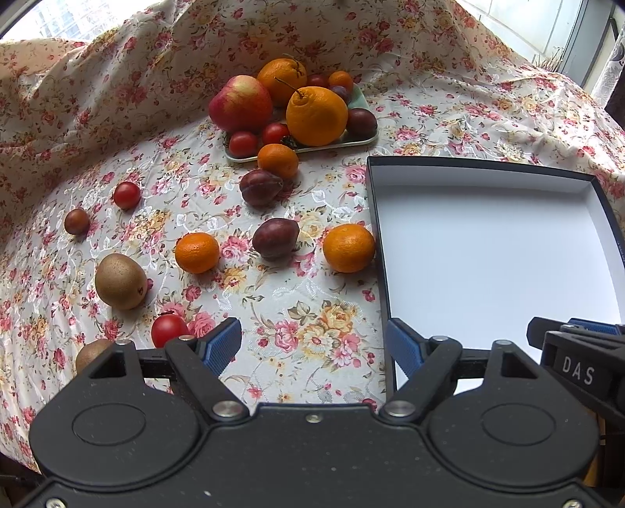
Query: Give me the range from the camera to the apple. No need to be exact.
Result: 27 centimetres
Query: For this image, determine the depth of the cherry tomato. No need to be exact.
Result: 20 centimetres
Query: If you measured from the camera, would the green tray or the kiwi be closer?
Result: the kiwi
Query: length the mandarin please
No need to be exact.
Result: 4 centimetres
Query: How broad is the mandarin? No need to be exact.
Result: 3 centimetres
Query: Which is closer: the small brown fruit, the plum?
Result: the plum
